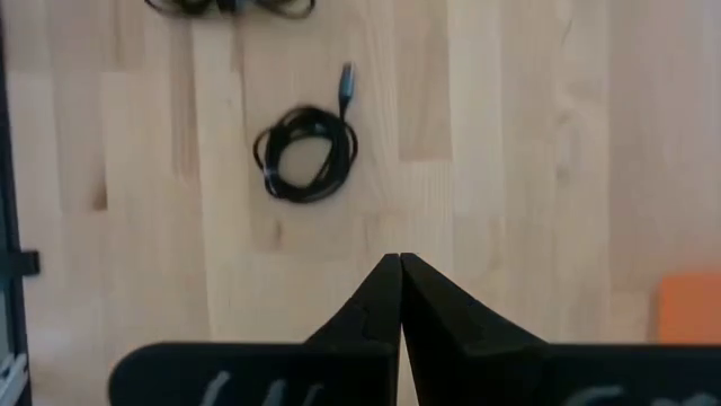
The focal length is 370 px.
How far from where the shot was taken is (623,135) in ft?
1.05

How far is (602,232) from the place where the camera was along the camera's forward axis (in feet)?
1.07

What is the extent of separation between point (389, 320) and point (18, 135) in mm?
448

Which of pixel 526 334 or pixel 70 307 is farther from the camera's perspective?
pixel 70 307

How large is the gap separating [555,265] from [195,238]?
1.099 feet

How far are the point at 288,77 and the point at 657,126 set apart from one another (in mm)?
330

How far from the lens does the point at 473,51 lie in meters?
0.32

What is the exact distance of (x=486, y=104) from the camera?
0.32 m

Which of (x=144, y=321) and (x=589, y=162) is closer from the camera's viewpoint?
(x=589, y=162)

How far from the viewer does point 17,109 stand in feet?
1.14

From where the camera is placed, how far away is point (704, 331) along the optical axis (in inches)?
12.74

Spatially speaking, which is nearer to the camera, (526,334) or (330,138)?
(526,334)

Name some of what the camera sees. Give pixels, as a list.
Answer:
- ring [306,152]

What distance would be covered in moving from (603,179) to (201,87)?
1.229ft

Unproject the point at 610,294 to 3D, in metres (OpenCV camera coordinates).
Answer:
(0.225, 0.082, 0.327)

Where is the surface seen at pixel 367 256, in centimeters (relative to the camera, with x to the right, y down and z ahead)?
(0.6, 4.8, 33.7)

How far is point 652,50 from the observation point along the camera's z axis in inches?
12.37

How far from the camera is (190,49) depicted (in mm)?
335
